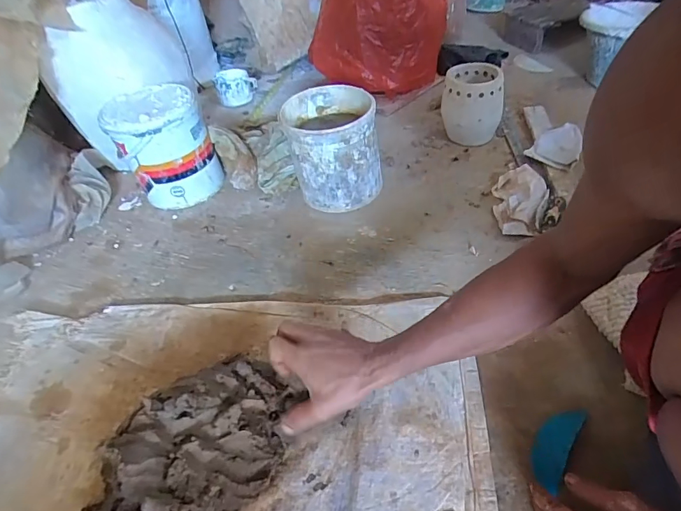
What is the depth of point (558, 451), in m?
0.518
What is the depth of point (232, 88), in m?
1.208
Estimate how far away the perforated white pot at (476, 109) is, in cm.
98.0
